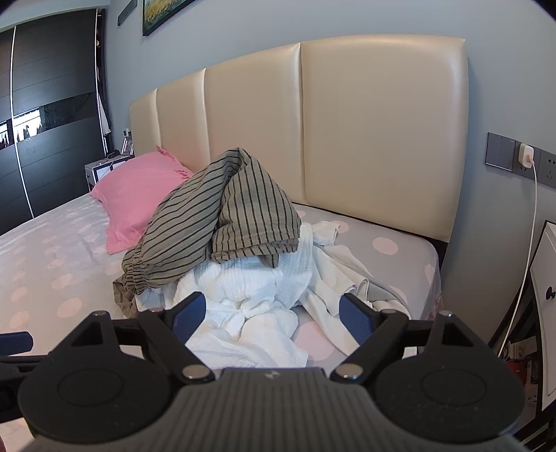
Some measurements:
<question>Has pixel (212, 303) got more than 70 cm of space between it and the camera?</question>
<answer>no</answer>
<question>Kindly provide the distance between pixel (72, 157) and pixel (373, 166). Report lengths in centimetres.</question>
<answer>around 238.1 cm</answer>
<question>is pixel (373, 166) closer than 36 cm to the camera</question>
<answer>no</answer>
<question>Pick the farther one: pixel (155, 111) or pixel (215, 71).</question>
<answer>pixel (155, 111)</answer>
<question>the depth at pixel (72, 157)? Report lengths in centimetres.</question>
<answer>around 170.6 cm</answer>
